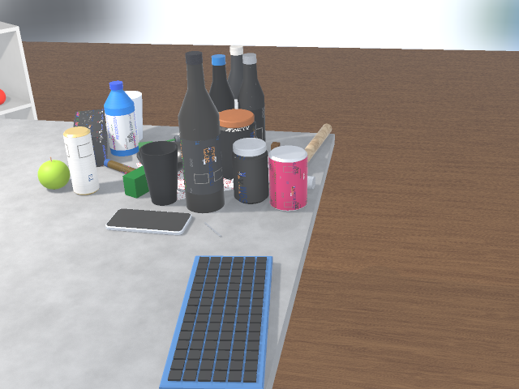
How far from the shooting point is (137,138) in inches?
57.87

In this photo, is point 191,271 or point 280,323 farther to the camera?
point 191,271

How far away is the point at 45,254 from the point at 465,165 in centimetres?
270.1

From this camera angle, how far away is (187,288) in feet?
3.13

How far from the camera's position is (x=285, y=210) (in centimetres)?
118.9

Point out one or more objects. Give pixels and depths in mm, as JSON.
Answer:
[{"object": "bottle", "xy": [200, 143], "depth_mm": 1132}]

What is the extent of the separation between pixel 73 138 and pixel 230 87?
1.289 feet

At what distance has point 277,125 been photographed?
3.96 metres

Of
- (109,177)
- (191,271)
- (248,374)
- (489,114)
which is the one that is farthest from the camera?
(489,114)

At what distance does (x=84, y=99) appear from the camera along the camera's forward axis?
14.937ft

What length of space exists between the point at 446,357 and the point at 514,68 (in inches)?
140.46

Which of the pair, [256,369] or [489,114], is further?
[489,114]

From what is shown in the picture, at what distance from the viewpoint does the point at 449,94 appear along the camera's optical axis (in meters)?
4.40

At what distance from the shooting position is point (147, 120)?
4.11 m

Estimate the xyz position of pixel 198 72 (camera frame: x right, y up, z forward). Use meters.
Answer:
(-0.108, 0.215, 1.098)

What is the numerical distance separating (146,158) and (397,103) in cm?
334.1

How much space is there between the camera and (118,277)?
1.01 meters

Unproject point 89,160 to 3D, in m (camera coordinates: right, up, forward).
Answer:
(-0.342, 0.069, 1.254)
